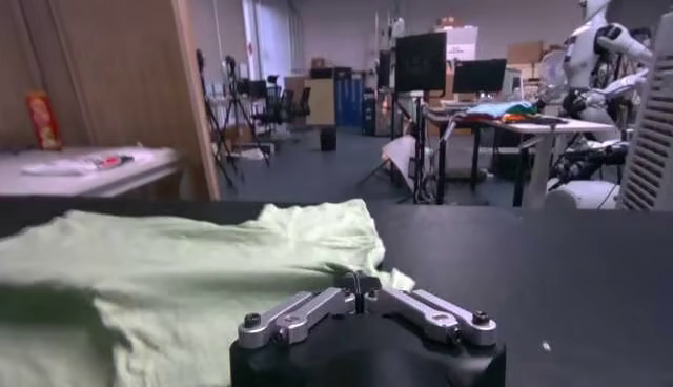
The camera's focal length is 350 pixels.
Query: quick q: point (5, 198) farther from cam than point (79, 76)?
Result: No.
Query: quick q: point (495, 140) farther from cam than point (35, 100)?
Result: Yes.
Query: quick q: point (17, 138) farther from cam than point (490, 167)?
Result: No.
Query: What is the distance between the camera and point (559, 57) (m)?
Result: 3.28 m.
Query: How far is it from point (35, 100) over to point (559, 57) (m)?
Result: 3.94 m.
